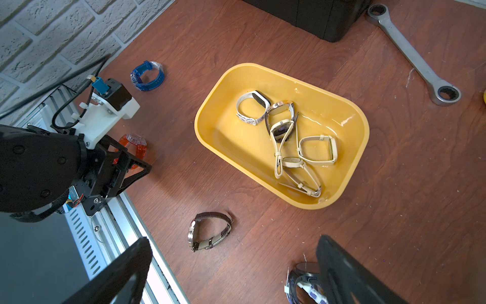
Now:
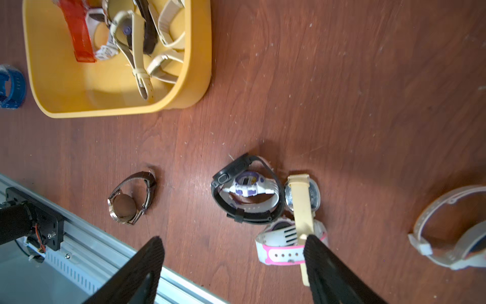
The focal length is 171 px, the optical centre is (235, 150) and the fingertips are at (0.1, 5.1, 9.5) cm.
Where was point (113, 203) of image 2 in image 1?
[193, 226]
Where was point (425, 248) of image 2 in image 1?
out of view
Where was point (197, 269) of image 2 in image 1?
out of view
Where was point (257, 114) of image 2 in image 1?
[340, 241]
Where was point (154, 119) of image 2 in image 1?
[255, 185]
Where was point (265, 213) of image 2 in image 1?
out of view
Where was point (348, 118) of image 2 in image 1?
[406, 294]
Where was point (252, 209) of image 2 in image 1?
out of view
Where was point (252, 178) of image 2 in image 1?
[320, 288]
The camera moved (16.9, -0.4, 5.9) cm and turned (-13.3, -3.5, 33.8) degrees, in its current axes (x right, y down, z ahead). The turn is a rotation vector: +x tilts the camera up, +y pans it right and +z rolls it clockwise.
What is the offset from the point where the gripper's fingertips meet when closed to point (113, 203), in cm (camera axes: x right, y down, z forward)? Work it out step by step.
Same point in image 1: (193, 226)
Lens distortion: small
Corrected for the turn = (193, 226) rotated by (13.3, 3.5, -33.8) degrees = (240, 190)
Parallax in x = 240 - 113 = 127 px
Pixels from centre = 240 - 235 = 5 px
Depth = (focal length × move right - pixels from centre × move ahead) / parallax = (171 × 16.9 - 5 × 5.9) / 127 = (2889.9 - 29.5) / 127 = 2860.4 / 127 = 22.5 cm
Right of the camera ≈ -16.2 cm
Down from the camera ≈ 6.6 cm
From the fingertips = (right, down, depth) - fingertips = (-16.2, 6.6, 22.5) - (0.1, 5.1, 9.5) = (-16.3, 1.5, 13.0) cm
Between the fingers? no
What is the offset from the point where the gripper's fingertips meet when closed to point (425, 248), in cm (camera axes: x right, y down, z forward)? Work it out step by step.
Same point in image 1: out of view, so can't triangulate
Estimated depth ≈ 13.6 cm
Right of the camera ≈ 15.2 cm
Down from the camera ≈ 7.3 cm
From the fingertips = (right, down, depth) - fingertips = (15.2, 7.3, 13.6) - (0.1, 5.1, 9.5) = (15.1, 2.2, 4.1) cm
Between the fingers? no
